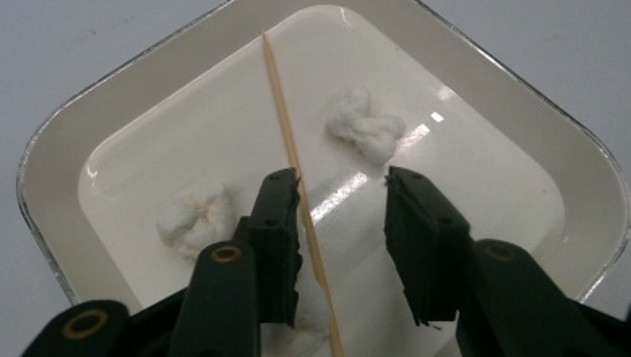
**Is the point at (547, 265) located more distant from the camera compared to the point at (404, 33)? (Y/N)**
N

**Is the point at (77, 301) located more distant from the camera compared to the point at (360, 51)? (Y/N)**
N

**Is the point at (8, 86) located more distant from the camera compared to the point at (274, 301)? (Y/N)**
Y

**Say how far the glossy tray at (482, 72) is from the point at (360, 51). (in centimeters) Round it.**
5 cm

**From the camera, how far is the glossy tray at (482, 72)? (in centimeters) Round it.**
13 cm

